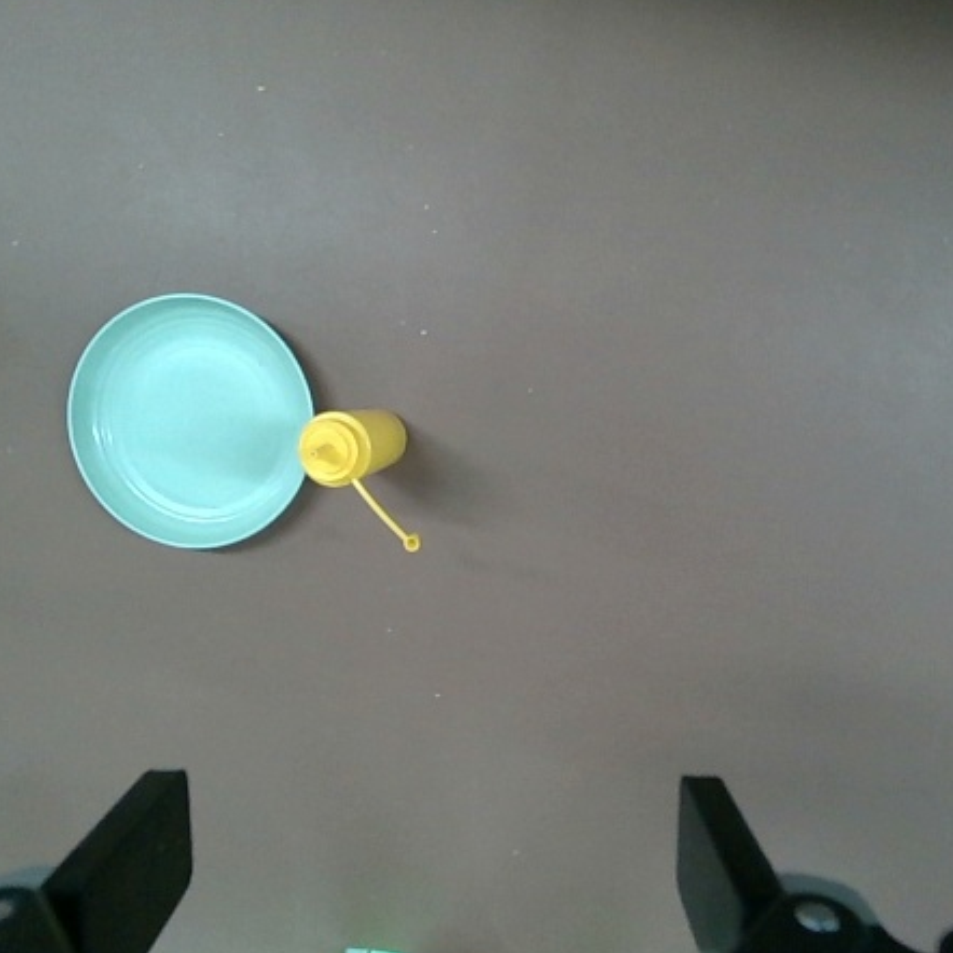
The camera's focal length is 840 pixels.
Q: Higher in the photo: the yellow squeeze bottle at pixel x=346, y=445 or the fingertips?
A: The yellow squeeze bottle at pixel x=346, y=445.
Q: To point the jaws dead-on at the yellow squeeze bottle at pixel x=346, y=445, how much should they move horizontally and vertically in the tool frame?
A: 78 mm left; 47 mm up.
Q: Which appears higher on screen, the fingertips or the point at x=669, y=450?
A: The point at x=669, y=450.
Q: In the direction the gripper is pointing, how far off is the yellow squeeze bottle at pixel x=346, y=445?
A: 358 mm.
